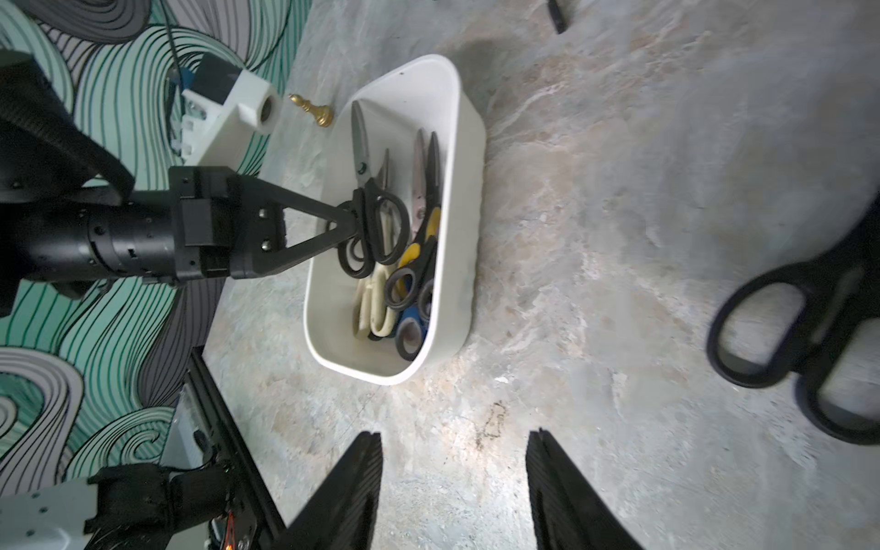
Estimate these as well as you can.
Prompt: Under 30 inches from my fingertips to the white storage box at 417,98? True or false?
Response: true

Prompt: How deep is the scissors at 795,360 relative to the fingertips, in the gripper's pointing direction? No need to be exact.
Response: 2 inches

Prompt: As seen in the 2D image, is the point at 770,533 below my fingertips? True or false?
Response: true

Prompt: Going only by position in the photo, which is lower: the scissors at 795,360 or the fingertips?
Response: the fingertips

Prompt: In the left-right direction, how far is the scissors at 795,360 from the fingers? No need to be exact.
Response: right: 6 inches

